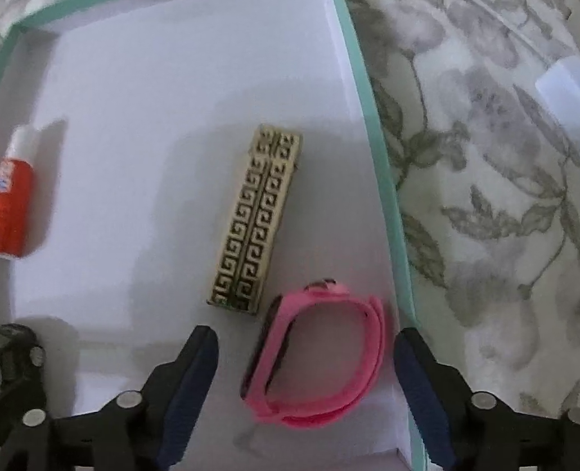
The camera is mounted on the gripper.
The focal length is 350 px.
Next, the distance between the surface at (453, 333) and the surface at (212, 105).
164 mm
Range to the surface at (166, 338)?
Approximately 142 mm.
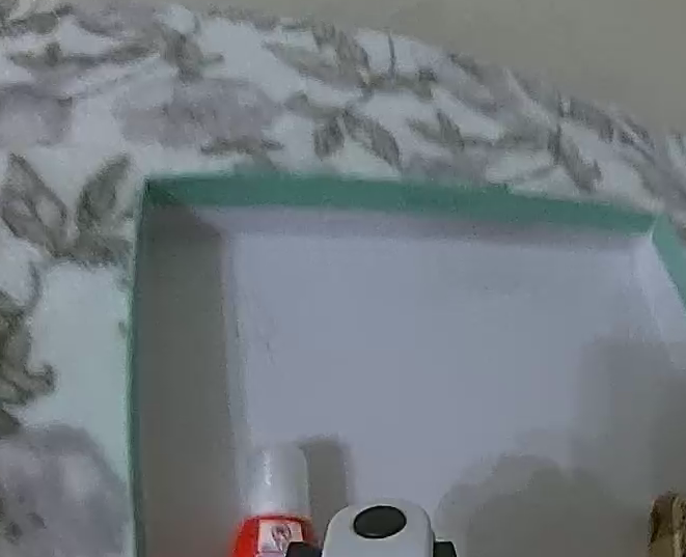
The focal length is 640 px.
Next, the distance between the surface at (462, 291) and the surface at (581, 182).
125 mm
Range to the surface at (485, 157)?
Approximately 317 mm.
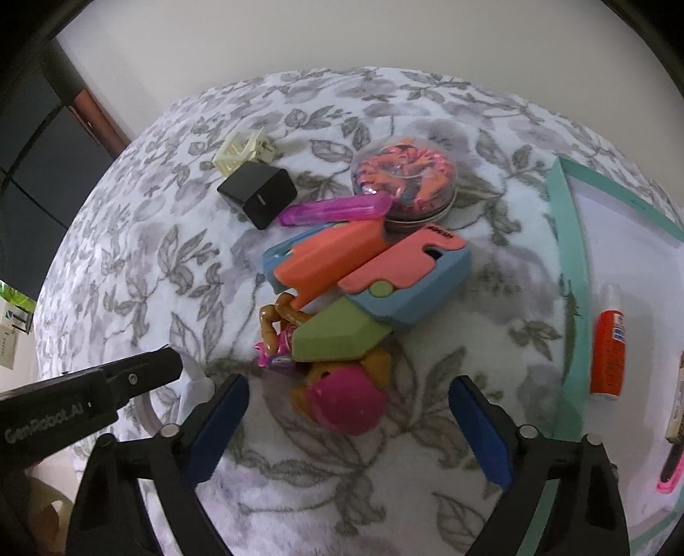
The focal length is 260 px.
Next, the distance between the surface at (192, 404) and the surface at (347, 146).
229 mm
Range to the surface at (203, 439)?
Approximately 70 mm.
